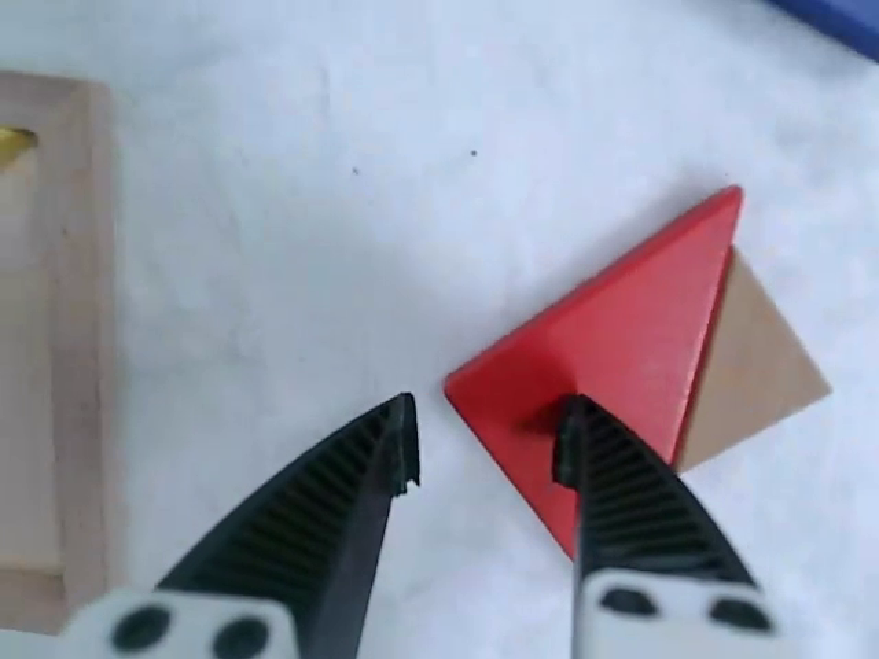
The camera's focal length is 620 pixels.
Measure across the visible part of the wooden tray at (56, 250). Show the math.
True span: about 13.6 cm
Edge pixels: (56, 78), (56, 630)
Span in pixels = 630 - 78 = 552 px
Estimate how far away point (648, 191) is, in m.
0.13
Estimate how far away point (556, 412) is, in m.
0.14
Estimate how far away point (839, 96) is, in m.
0.12
